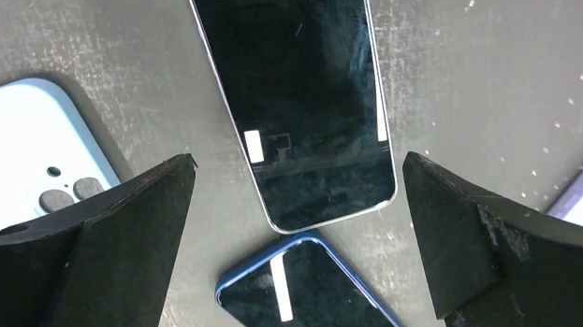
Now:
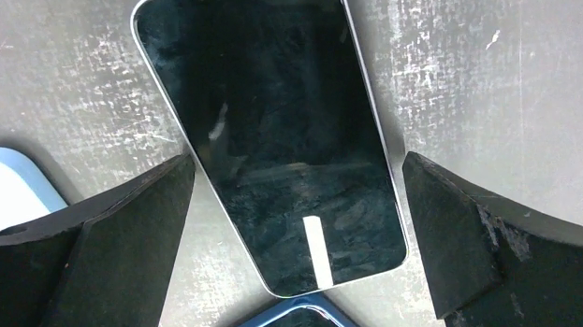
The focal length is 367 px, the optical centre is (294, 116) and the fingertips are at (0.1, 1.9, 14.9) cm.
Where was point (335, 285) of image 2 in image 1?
[331, 221]
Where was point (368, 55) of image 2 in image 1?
[372, 11]
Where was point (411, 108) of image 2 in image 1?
[403, 60]
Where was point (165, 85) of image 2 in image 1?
[203, 22]
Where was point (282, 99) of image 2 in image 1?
[302, 39]
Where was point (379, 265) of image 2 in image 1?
[370, 201]
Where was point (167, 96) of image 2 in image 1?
[204, 33]
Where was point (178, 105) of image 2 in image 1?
[213, 41]
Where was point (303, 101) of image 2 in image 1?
[320, 43]
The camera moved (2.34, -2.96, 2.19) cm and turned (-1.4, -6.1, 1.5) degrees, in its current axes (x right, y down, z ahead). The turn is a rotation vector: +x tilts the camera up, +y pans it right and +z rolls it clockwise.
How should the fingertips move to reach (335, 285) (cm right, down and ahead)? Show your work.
In image 1: (331, 221)
Lens distortion: small
Corrected for the turn = (331, 221) rotated by (1.4, 6.1, -1.5) degrees = (373, 212)
Parallax in y = 212 - 285 = -73 px
Pixels from centre = 212 - 116 = 96 px
Depth = (focal length × move down - pixels from centre × move ahead) / parallax = (367 × (-2.96) - 96 × 2.19) / (-73) = (-1086.32 - 210.24) / (-73) = -1296.56 / (-73) = 17.8 cm
Right of the camera = (x - centre x) × depth / focal length = (335 - 294) × 17.8 / 367 = 2.0 cm
Down from the camera = (y - centre y) × depth / focal length = (285 - 116) × 17.8 / 367 = 8.2 cm
From the fingertips = (right, down, depth) - fingertips = (2.0, 8.2, 17.8) - (0.1, 1.9, 14.9) = (1.9, 6.3, 2.9) cm
Between the fingers? no
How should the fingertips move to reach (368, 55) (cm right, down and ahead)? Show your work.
In image 1: (372, 11)
Lens distortion: small
Corrected for the turn = (372, 11) rotated by (1.4, 6.1, -1.5) degrees = (412, -5)
Parallax in y = -5 - 55 = -60 px
Pixels from centre = -5 - 116 = -121 px
Depth = (focal length × move down - pixels from centre × move ahead) / parallax = (367 × (-2.96) - (-121) × 2.19) / (-60) = (-1086.32 - (-264.99)) / (-60) = -821.33 / (-60) = 13.7 cm
Right of the camera = (x - centre x) × depth / focal length = (368 - 294) × 13.7 / 367 = 2.8 cm
Down from the camera = (y - centre y) × depth / focal length = (55 - 116) × 13.7 / 367 = -2.3 cm
From the fingertips = (right, down, depth) - fingertips = (2.8, -2.3, 13.7) - (0.1, 1.9, 14.9) = (2.7, -4.2, -1.2) cm
Between the fingers? no
